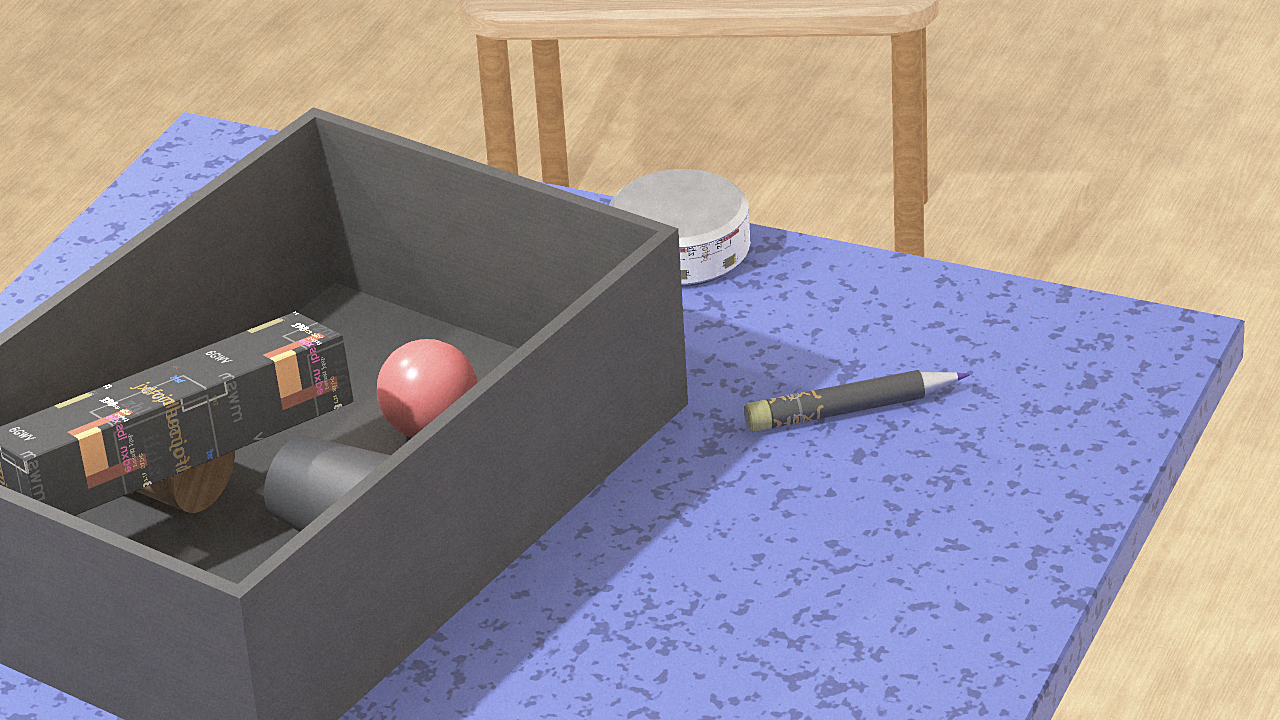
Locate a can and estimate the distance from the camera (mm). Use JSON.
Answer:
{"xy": [697, 218], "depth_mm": 2222}

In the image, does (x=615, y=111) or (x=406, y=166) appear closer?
(x=406, y=166)

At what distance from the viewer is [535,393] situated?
1984mm

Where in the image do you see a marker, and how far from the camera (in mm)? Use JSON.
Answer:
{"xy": [845, 398], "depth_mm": 2101}

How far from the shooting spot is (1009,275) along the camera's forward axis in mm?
2218

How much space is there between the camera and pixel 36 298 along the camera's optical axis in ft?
7.39

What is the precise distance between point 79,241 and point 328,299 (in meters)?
0.18

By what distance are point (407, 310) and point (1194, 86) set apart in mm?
2039

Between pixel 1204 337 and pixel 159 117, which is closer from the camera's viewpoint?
pixel 1204 337

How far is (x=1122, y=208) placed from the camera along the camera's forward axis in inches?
153.53

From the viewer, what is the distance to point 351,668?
191.3 centimetres

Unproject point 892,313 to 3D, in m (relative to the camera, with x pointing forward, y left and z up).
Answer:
(2.191, -0.149, 0.027)

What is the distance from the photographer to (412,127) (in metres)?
4.11

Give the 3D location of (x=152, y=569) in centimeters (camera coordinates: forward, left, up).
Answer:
(184.1, 24.1, -10.4)

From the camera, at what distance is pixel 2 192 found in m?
4.04

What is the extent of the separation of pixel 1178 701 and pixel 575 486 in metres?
1.32

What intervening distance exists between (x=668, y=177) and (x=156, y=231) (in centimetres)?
34.1

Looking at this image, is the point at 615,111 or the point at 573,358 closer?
the point at 573,358

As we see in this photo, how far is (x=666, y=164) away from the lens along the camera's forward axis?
4018 mm
